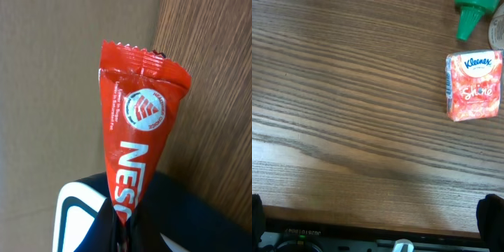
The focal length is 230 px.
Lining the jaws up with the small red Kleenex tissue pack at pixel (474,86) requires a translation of eleven centimetres to the right and zero centimetres up.
